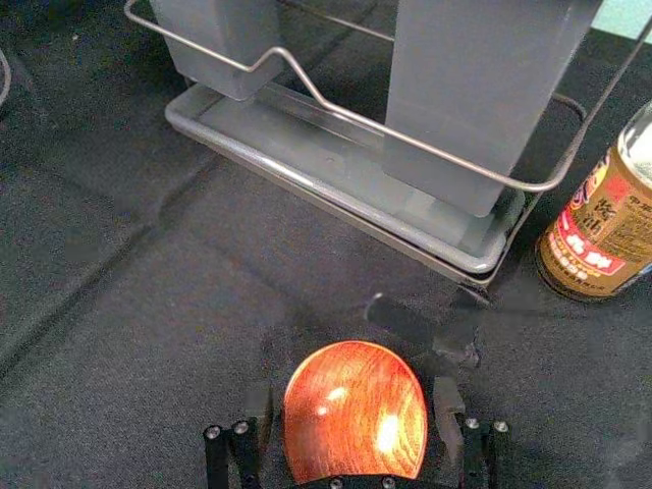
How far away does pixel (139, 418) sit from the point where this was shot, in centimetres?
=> Estimated at 19.0 cm.
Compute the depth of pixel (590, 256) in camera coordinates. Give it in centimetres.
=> 18.6 cm or so.
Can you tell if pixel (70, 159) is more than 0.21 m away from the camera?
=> yes
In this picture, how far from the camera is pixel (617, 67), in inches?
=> The depth is 12.0 in.
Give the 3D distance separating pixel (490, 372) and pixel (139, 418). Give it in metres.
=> It's about 0.171 m.
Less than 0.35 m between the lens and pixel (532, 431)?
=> yes
